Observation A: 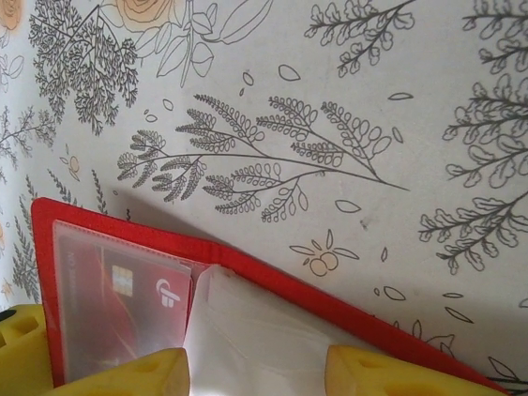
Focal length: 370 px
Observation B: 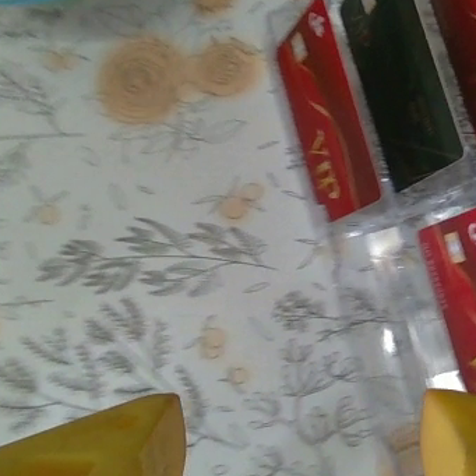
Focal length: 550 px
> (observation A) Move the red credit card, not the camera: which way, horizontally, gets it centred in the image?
Right
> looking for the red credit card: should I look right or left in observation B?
Right
